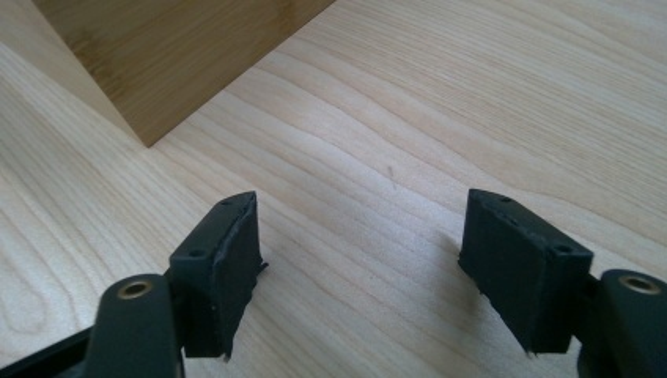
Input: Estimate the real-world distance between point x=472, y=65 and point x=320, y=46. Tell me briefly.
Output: Straight line: 6.9 cm.
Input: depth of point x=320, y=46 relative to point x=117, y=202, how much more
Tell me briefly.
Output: 4.1 cm behind.
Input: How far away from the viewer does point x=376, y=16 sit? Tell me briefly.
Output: Estimated at 16.9 cm.
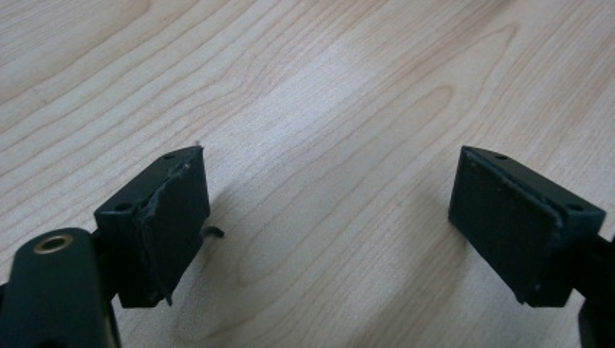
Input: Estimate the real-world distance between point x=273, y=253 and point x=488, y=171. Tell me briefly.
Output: Straight line: 6.2 cm.
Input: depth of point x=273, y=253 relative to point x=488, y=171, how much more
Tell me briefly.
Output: 2.3 cm behind.
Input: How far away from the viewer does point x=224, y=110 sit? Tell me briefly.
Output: Estimated at 11.7 cm.
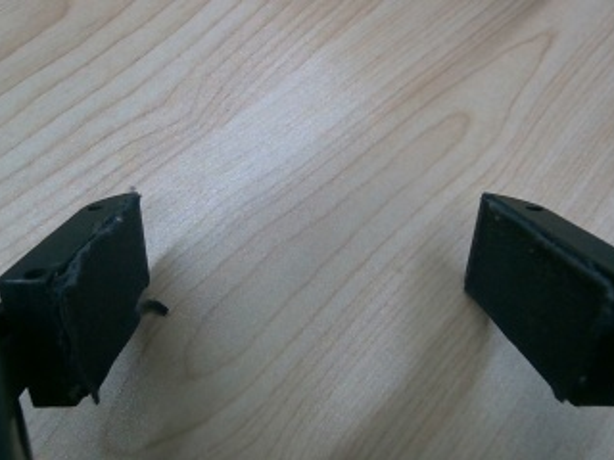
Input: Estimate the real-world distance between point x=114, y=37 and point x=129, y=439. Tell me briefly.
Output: Straight line: 11.9 cm.
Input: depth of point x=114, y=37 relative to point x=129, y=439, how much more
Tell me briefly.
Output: 4.7 cm behind.
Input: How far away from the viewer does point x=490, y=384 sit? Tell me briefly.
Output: Estimated at 9.5 cm.
